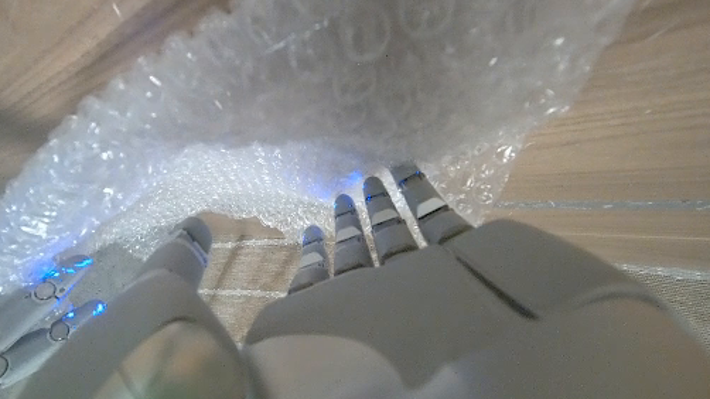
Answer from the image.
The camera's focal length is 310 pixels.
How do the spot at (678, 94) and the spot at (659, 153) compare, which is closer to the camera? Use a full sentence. Of the spot at (678, 94) and the spot at (659, 153), the one in front from the camera's view is the spot at (678, 94).
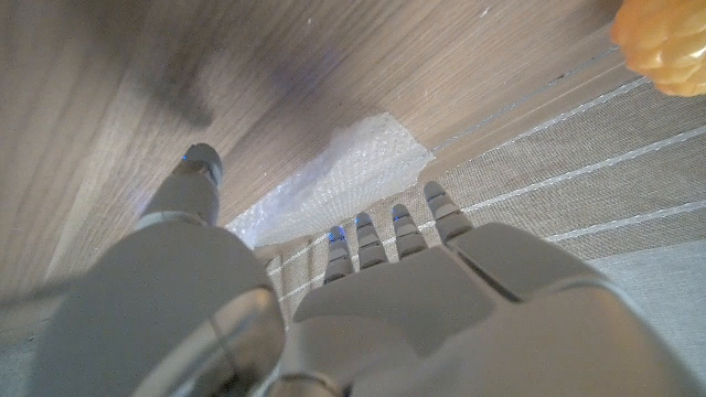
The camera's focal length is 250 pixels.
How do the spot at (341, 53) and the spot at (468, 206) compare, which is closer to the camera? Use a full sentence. Of the spot at (341, 53) and the spot at (468, 206), the one in front from the camera's view is the spot at (341, 53).
